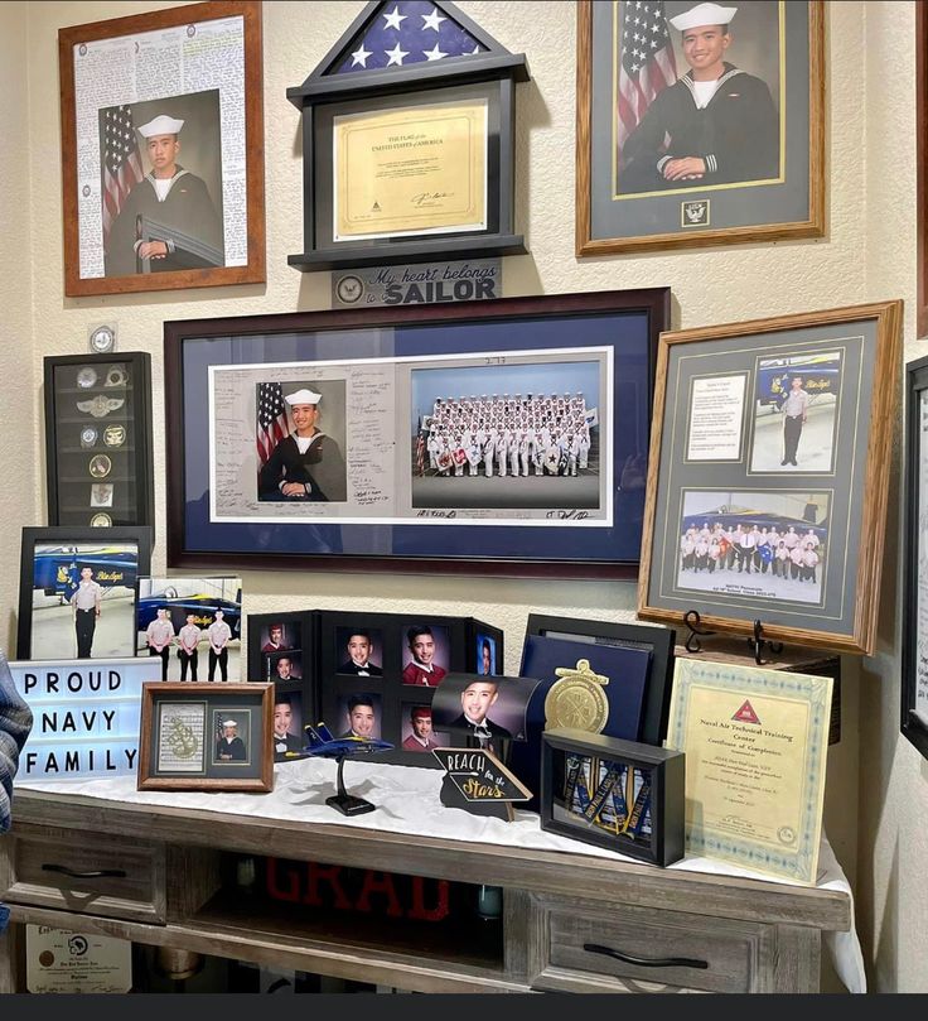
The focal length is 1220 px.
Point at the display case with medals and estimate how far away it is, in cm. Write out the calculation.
Pixel: (98, 439)
Endpoints: (97, 354), (100, 526)
Size in the image = sqrt((100 - 97)**2 + (526 - 354)**2) = 172 px
True size ~ 28.9 cm
Distance = focal length * true size / size in the image = 1220 * 28.9 / 172 = 205.0 cm
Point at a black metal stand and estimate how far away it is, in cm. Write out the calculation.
Pixel: (347, 798)
Endpoints: (338, 760), (357, 814)
Size in the image = sqrt((357 - 338)**2 + (814 - 760)**2) = 57 px
True size ~ 7.9 cm
Distance = focal length * true size / size in the image = 1220 * 7.9 / 57 = 169.1 cm
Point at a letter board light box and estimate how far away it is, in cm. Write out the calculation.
Pixel: (81, 717)
Endpoints: (22, 783), (145, 658)
Size in the image = sqrt((145 - 22)**2 + (783 - 658)**2) = 175 px
True size ~ 25.9 cm
Distance = focal length * true size / size in the image = 1220 * 25.9 / 175 = 180.6 cm
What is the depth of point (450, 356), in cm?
188.5
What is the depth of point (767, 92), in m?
1.74
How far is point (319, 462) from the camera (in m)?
1.95
